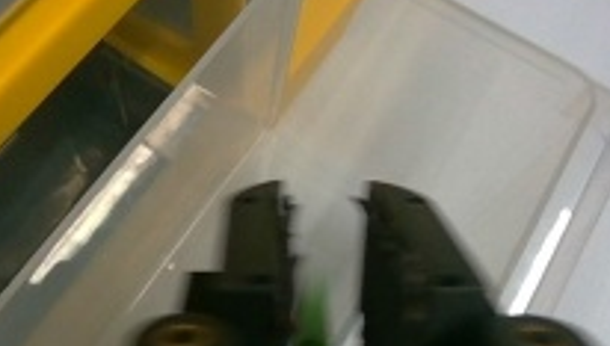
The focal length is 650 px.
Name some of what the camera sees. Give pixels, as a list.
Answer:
- clear plastic drawer (463, 84)

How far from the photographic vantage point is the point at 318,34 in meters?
0.228

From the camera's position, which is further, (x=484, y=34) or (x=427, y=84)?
(x=427, y=84)

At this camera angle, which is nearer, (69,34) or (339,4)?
(69,34)

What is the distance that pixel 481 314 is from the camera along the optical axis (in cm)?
8.0

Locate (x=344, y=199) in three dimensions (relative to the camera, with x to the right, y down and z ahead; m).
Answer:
(0.014, 0.010, 0.226)

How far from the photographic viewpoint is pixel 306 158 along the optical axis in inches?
9.08

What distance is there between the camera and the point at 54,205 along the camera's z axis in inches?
8.02

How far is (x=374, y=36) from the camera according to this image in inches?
10.18

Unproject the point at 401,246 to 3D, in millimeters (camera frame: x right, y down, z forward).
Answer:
(13, 10, 89)

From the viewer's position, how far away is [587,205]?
23.4 centimetres

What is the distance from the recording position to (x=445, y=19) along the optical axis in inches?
4.53

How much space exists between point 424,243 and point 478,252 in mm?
140

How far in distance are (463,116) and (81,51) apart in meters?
0.168

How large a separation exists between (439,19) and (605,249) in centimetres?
15.1

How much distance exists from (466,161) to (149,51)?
0.118 meters

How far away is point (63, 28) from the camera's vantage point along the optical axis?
0.104m

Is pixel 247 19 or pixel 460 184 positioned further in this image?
pixel 460 184
